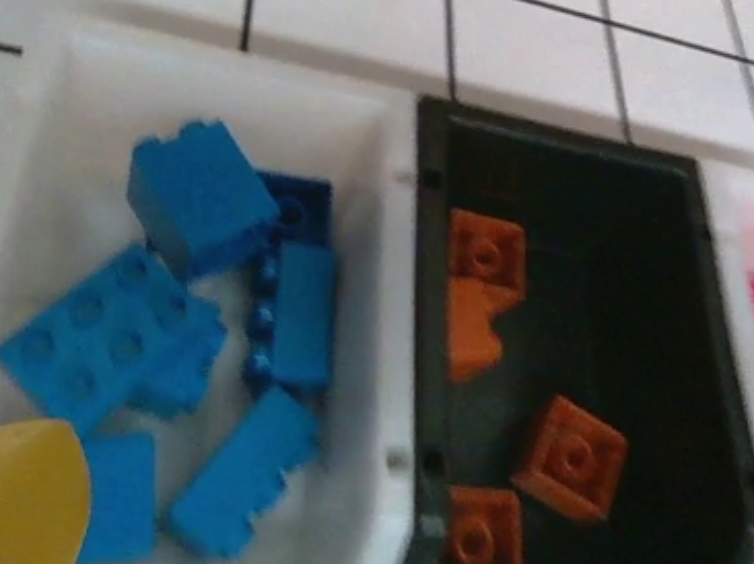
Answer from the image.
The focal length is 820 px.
Suppose the arm on whichever side of the frame is closer handles the orange-brown lego @ (569, 474). Is that the left-side arm? -> No.
Turning the photo upside down by spinning it 180 degrees, on which side would the orange-brown lego @ (569, 474) appear, right or left? -> Left.
If the gripper closed right now aiming at the blue brick @ (79, 357), on which side of the blue brick @ (79, 357), from the camera's view, would the gripper close, right or left? -> Right.
If the wrist camera were remounted upside down, on which side of the blue brick @ (79, 357) would the gripper show up in its photos, left or right? -> Left.
Would you need to add to the black container @ (614, 330)'s x-coordinate to reach the centre's x? -> No.
